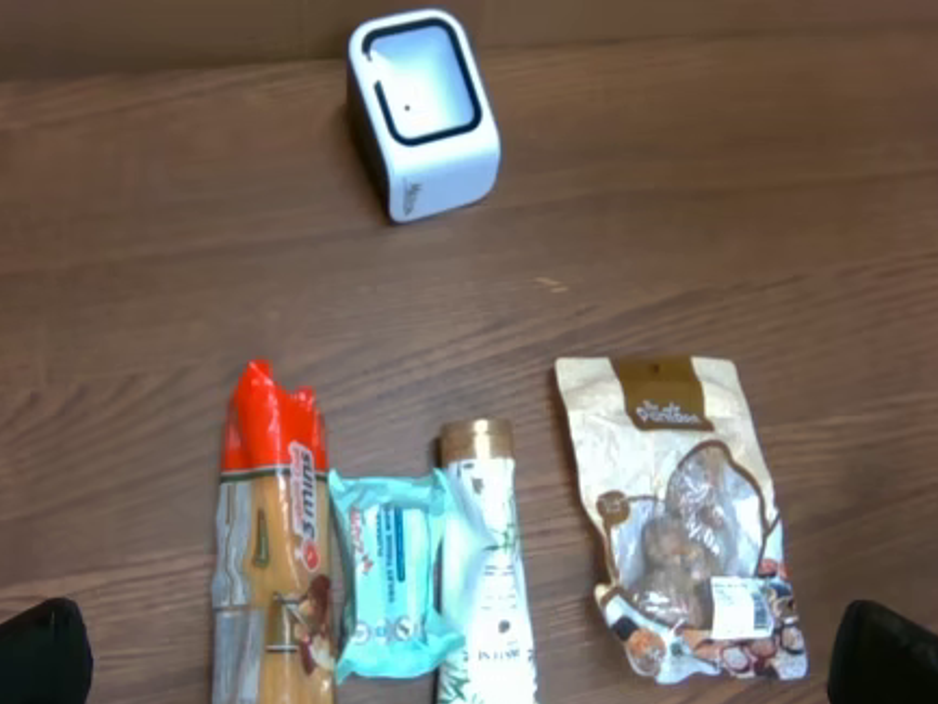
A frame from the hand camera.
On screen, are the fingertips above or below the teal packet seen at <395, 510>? Below.
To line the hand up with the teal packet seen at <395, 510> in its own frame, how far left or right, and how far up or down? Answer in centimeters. Left: 3.4 centimeters / down: 19.0 centimeters.
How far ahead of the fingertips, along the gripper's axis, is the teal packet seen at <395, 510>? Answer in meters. 0.295 meters.
